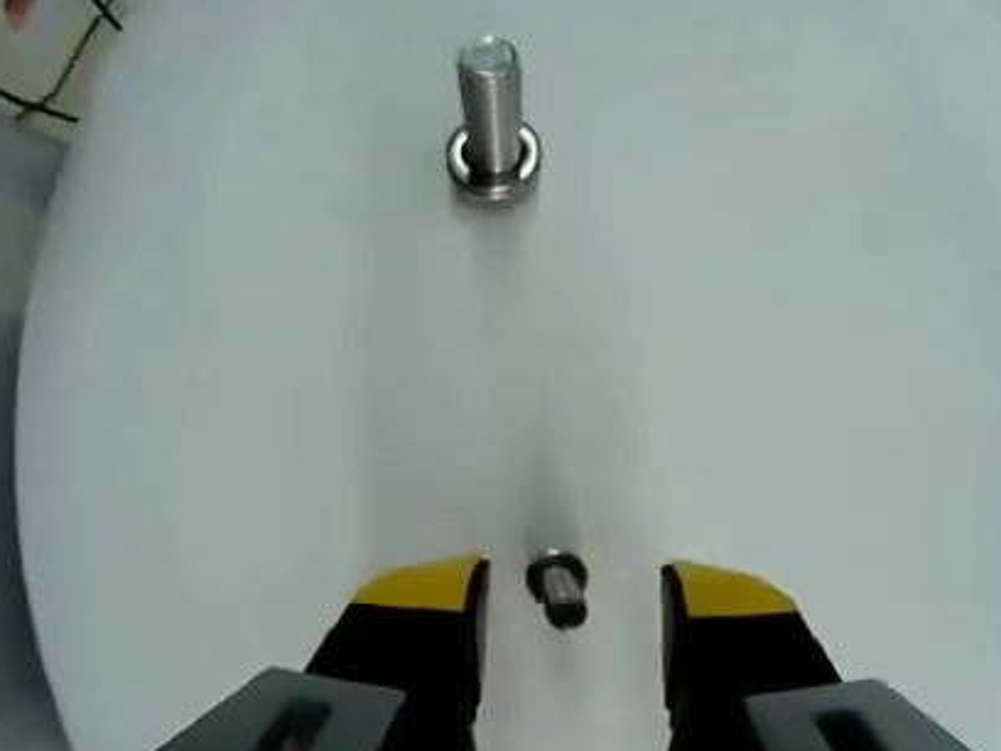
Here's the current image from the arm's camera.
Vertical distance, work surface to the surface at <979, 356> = 0 millimetres.
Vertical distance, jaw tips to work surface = 39 millimetres.
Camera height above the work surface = 177 millimetres.
